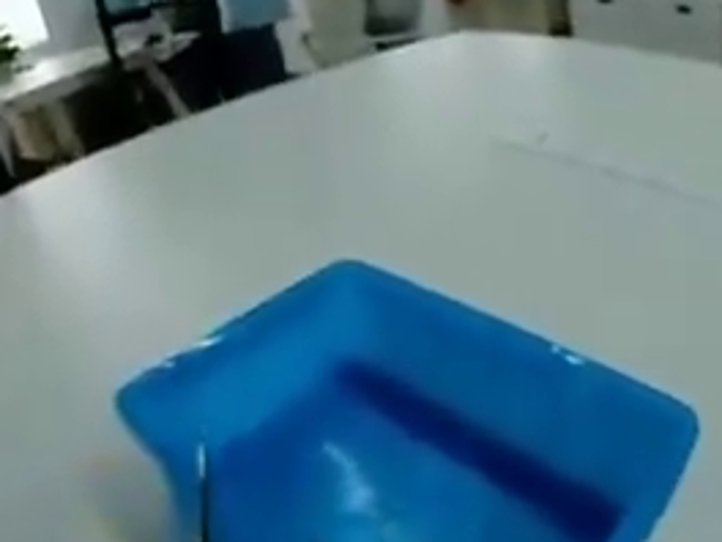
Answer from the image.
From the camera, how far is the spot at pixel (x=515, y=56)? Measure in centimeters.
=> approximately 87.0 cm
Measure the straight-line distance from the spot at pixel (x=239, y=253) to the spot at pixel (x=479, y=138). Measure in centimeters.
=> approximately 27.5 cm
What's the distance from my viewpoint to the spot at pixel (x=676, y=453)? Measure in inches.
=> approximately 6.0 in
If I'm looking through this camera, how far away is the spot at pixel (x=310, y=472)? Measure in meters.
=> approximately 0.220 m
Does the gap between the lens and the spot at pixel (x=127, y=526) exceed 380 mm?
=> no
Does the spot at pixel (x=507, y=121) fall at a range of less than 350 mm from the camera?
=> no
